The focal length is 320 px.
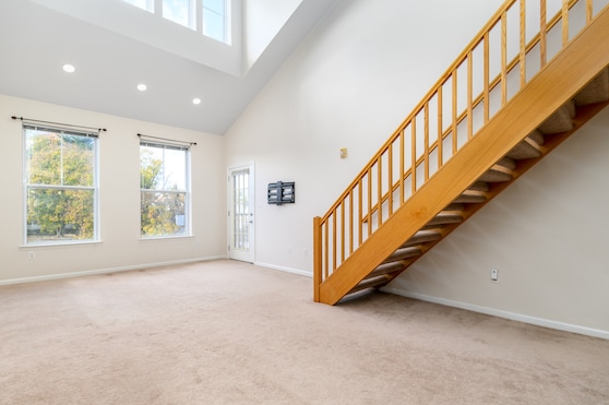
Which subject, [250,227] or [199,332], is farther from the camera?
[250,227]

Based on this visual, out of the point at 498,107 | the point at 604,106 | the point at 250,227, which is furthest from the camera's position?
the point at 250,227

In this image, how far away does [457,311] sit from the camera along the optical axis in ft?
11.2

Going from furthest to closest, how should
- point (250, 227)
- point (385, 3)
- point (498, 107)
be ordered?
1. point (250, 227)
2. point (385, 3)
3. point (498, 107)

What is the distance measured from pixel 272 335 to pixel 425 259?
2.09 m

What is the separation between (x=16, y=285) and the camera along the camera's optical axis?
428 cm

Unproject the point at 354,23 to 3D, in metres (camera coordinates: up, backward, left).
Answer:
(2.50, -4.57, -0.68)

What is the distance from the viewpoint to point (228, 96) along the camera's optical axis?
5.92m

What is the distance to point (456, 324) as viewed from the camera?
3013 millimetres

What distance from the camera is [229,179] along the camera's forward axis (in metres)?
6.84

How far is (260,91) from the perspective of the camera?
6040 mm

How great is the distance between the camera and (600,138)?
2.78 metres

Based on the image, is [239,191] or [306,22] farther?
[239,191]

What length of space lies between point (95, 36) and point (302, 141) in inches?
125

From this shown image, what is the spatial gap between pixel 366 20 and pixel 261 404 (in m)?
4.63

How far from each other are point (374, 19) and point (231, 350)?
4.34 metres

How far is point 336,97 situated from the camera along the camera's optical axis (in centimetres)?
474

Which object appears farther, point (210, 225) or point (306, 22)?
point (210, 225)

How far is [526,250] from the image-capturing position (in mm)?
3133

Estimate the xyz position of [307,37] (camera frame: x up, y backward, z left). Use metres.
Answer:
(2.66, -5.22, -0.03)

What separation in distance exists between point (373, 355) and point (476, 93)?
2.80 m

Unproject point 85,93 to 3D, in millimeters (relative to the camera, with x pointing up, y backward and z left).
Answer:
(1691, -4816, 3408)

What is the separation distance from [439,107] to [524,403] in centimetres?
222
